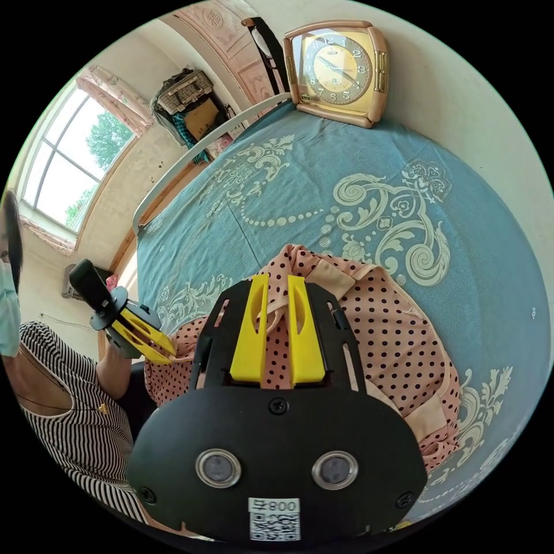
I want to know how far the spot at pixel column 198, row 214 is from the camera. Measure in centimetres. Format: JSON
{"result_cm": 33.9}

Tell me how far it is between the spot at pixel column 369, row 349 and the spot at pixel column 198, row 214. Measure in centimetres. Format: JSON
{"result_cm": 42.0}

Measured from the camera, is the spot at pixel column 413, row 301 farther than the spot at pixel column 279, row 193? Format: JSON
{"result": false}

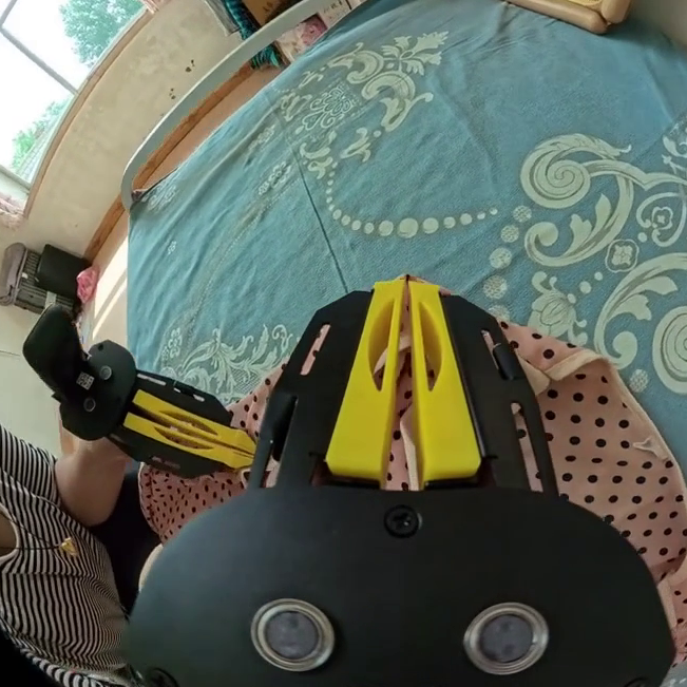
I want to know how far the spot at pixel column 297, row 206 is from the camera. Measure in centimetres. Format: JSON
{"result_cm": 26.1}

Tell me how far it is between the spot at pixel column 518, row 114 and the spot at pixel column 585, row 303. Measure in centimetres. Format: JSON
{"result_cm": 16.5}

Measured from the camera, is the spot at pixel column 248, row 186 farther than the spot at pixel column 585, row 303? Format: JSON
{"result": true}

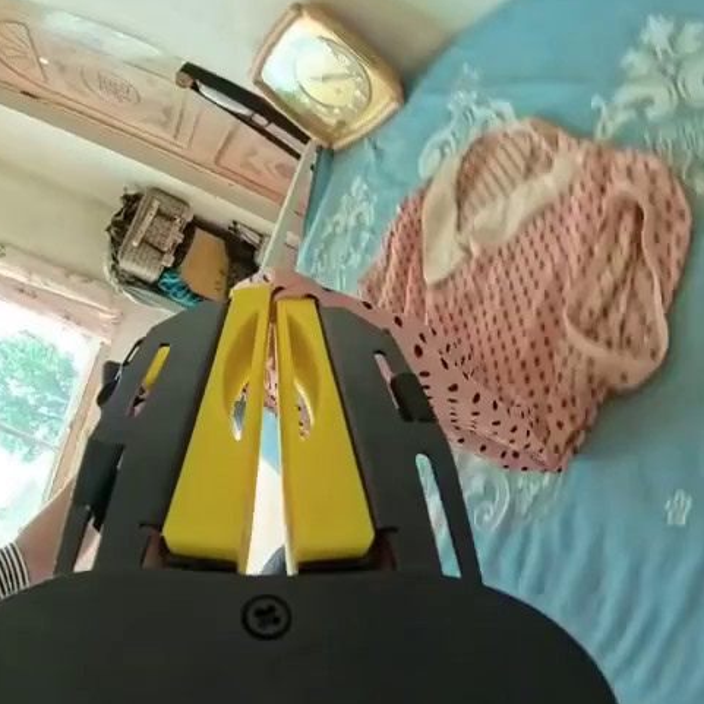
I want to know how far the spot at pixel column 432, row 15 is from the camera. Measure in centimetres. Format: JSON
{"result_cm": 59.3}

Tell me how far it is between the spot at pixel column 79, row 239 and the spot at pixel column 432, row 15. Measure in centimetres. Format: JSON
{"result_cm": 246.4}

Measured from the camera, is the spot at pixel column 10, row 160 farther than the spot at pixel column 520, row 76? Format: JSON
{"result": true}

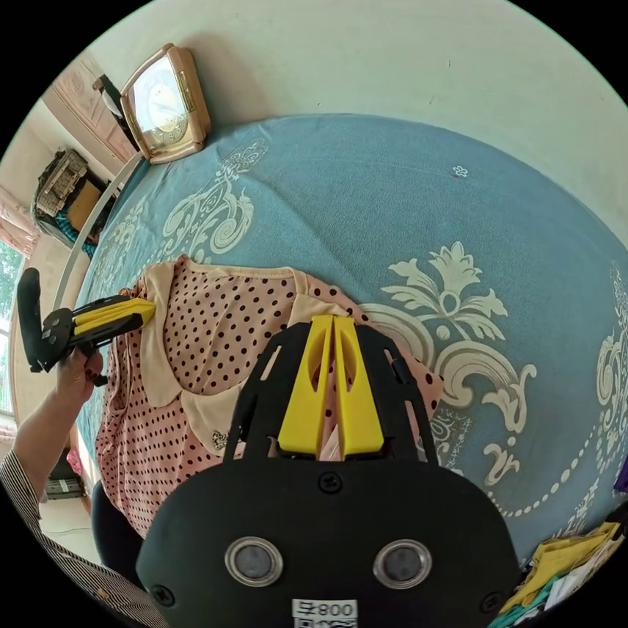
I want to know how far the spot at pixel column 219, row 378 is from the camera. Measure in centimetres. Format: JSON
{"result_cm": 17.6}

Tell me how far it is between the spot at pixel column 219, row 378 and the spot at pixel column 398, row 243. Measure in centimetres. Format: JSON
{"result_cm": 20.3}

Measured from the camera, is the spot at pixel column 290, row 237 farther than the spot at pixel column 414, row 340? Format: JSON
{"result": true}

